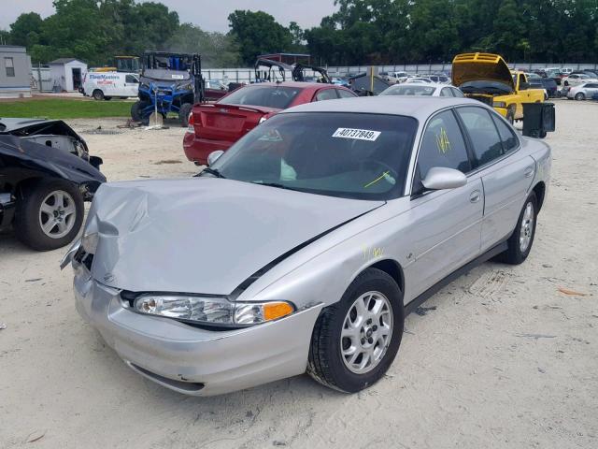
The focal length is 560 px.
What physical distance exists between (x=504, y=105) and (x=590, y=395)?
13.0 m

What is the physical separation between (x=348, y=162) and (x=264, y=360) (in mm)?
1554

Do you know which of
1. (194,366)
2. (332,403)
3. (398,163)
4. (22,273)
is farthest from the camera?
(22,273)

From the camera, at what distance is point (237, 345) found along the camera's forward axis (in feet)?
8.20

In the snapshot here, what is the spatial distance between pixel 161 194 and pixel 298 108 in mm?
1462

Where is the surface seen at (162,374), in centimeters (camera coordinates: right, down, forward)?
(-64, 70, 260)

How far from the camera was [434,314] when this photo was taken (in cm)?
410

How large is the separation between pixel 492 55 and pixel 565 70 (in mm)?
47571

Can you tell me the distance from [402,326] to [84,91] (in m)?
35.5

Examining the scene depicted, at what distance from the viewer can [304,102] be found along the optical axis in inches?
350

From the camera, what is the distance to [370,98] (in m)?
4.54

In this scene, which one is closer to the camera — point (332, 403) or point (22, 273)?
point (332, 403)

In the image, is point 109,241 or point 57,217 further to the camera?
point 57,217

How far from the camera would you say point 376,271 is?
3033 mm

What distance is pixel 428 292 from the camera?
12.0ft

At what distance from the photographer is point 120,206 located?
134 inches

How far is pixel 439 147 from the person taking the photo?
153 inches

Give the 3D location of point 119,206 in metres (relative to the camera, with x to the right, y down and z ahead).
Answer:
(-1.10, -0.11, 3.41)

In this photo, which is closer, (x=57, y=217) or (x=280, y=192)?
(x=280, y=192)

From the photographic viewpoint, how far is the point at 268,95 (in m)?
8.99

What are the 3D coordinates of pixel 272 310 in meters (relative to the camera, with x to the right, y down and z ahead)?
(-0.12, 0.39, 2.54)

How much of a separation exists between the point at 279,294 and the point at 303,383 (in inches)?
33.0

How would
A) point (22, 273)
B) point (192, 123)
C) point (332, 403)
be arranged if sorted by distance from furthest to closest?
point (192, 123) → point (22, 273) → point (332, 403)
